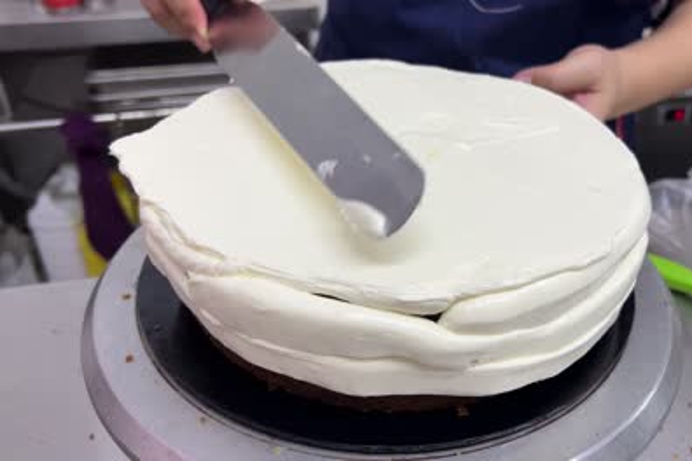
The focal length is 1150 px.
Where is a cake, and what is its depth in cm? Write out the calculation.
Position in the image: (427, 282)
Edges: (144, 224), (642, 245)
Apparent span = √((642 − 144)² + (245 − 224)²) = 498 px
Physical span ≈ 23.9 cm
Depth = focal length × physical span ÷ apparent span = 1150 × 23.9 ÷ 498 = 55.2 cm
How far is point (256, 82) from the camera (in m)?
0.616
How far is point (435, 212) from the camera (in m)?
0.562
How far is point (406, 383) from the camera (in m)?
0.536
